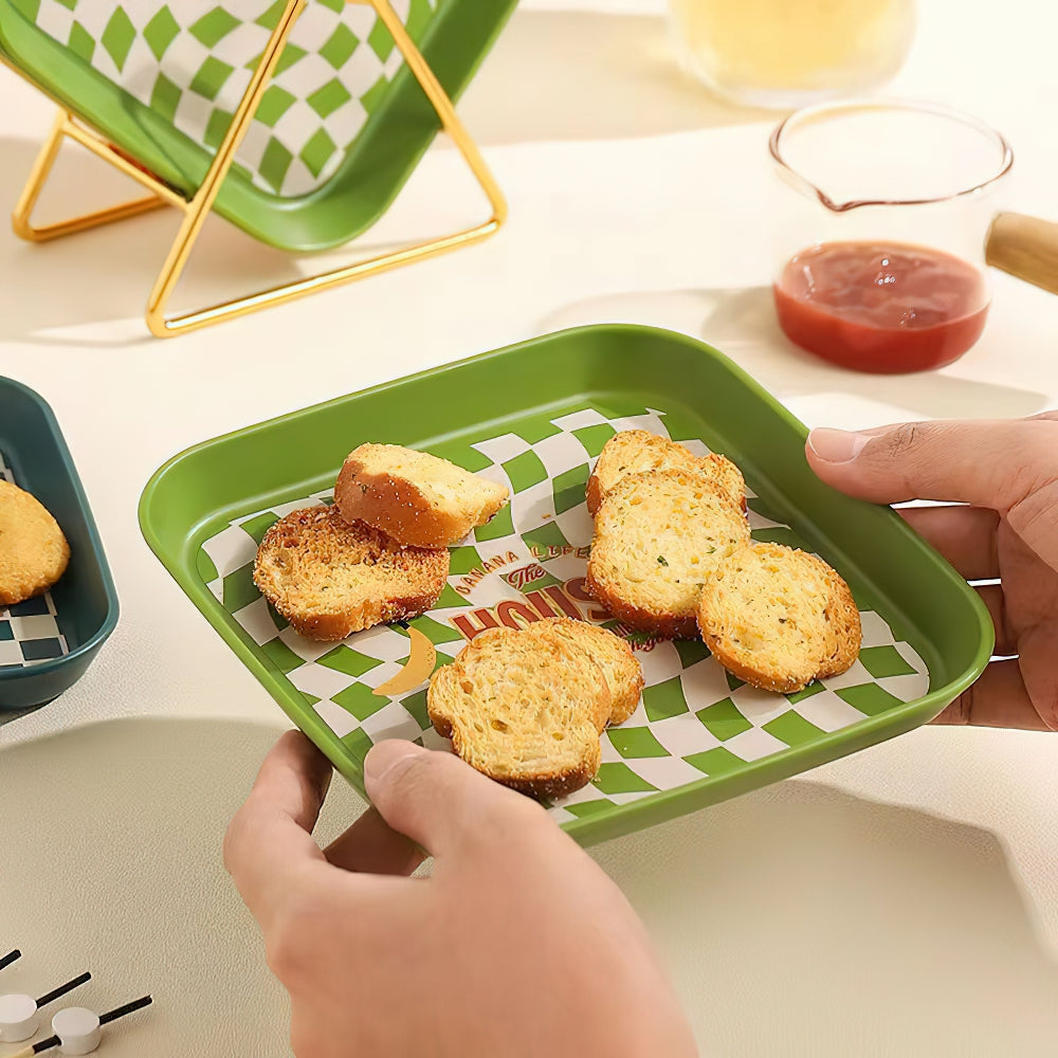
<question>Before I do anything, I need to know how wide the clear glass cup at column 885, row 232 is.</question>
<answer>roughly 7.1 cm</answer>
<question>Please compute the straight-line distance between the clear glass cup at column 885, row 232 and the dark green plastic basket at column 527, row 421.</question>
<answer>roughly 16.8 cm</answer>
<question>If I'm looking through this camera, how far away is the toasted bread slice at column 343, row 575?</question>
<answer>roughly 51.6 cm</answer>
